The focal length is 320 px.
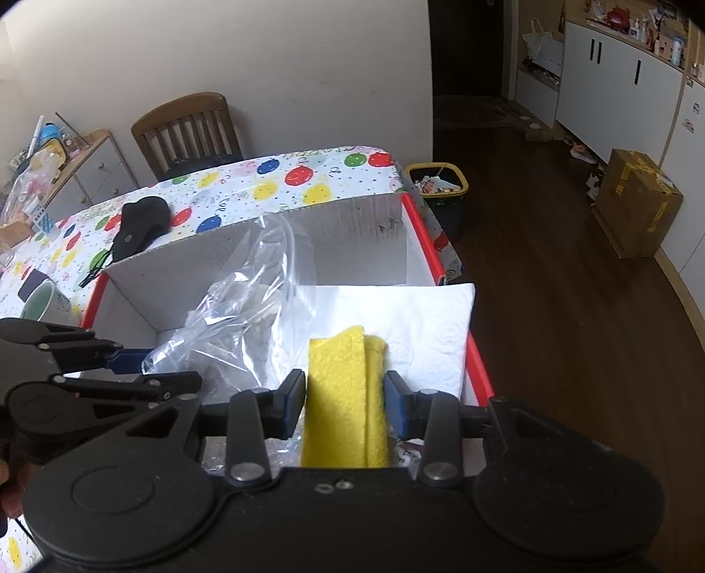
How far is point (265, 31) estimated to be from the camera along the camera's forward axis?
790 millimetres

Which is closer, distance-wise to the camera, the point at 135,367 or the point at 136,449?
the point at 136,449

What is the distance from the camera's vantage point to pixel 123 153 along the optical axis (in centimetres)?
104.7

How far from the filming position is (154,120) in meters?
0.95

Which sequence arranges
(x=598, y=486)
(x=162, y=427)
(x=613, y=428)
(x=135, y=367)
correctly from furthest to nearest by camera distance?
(x=613, y=428)
(x=135, y=367)
(x=162, y=427)
(x=598, y=486)

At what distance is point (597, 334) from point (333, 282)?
118.6 centimetres

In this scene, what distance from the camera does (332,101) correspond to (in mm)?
1029

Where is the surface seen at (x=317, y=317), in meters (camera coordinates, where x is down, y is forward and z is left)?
(0.009, 0.178, 0.016)

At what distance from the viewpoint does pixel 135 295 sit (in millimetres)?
270

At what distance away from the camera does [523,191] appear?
4.954ft

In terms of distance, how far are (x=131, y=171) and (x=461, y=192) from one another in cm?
136.8

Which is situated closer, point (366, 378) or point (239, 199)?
point (366, 378)

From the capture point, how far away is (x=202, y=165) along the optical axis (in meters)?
1.03

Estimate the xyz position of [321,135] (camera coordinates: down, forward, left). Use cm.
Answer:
(-62.7, 113.7, 9.2)

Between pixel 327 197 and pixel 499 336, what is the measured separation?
874 millimetres

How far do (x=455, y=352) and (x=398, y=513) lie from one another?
0.389 feet

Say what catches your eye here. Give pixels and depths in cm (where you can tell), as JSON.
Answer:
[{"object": "white paper towel", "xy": [422, 318], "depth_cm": 17.0}, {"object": "mug", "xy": [42, 300]}, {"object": "carton", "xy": [635, 203]}, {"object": "bag", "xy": [247, 308], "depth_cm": 19.6}, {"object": "wooden chair", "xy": [190, 128], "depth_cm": 103.3}, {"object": "folded yellow cloth", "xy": [339, 396], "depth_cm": 13.3}]

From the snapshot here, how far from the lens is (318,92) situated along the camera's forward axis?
99.5 cm
